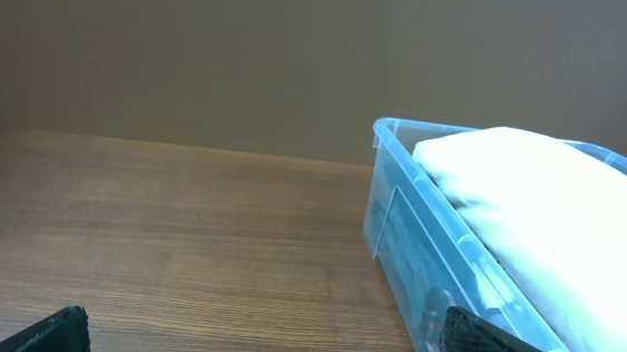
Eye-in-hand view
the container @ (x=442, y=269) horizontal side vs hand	Right.
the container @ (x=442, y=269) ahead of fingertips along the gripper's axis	0.13 m.
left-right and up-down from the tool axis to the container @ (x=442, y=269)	Right 0.12 m, down 0.08 m.
